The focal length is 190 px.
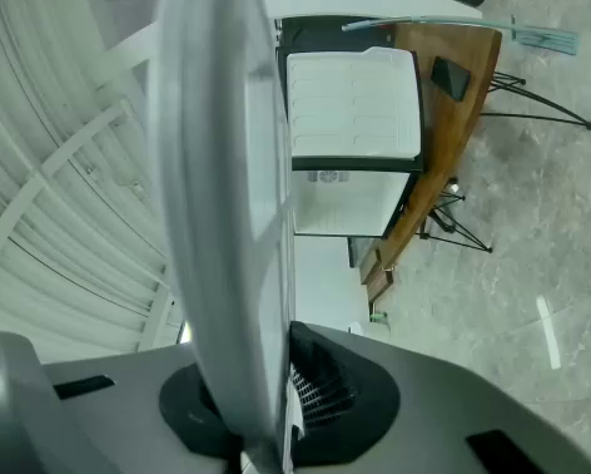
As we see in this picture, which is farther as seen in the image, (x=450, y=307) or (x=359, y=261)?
(x=359, y=261)

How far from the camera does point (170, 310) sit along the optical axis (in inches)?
80.90

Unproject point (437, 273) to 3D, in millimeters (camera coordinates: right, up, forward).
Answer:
(1273, -337, 1480)

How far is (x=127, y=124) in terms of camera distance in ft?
3.979

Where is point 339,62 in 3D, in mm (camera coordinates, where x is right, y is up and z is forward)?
(136, 495, 415)

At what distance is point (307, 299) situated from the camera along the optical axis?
10.211ft

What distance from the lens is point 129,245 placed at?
153.1cm

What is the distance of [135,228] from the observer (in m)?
1.600

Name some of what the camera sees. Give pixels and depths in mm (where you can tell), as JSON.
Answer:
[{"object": "fridge", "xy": [356, 115], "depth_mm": 473}, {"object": "shelf", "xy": [44, 198]}]

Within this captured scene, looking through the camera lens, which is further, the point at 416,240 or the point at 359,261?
the point at 359,261

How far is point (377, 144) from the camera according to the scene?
1.619 feet

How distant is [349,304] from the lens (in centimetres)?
316.0

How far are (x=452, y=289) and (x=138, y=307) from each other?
2.954 metres

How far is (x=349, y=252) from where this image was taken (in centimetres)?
383.6

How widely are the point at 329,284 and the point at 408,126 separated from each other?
122.55 inches

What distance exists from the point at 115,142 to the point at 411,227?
94.07 inches

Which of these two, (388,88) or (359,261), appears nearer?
(388,88)

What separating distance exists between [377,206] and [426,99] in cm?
52.2
